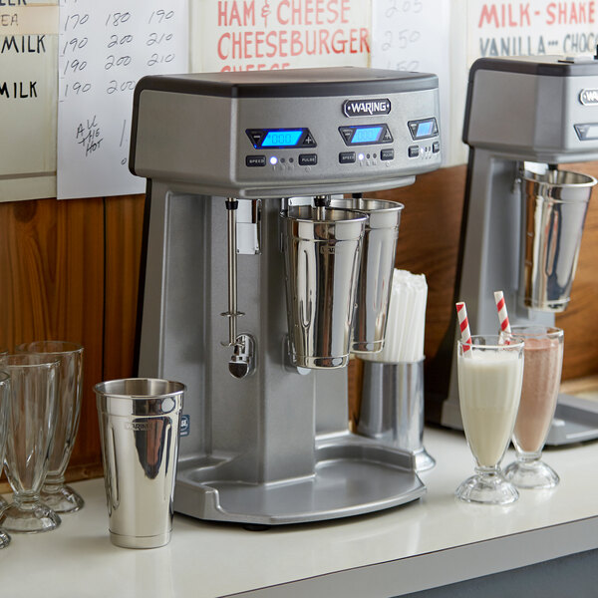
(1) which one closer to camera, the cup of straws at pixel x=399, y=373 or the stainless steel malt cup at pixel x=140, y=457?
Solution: the stainless steel malt cup
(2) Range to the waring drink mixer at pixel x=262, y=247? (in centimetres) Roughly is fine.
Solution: 199cm
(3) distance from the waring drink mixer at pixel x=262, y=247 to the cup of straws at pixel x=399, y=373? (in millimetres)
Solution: 294mm
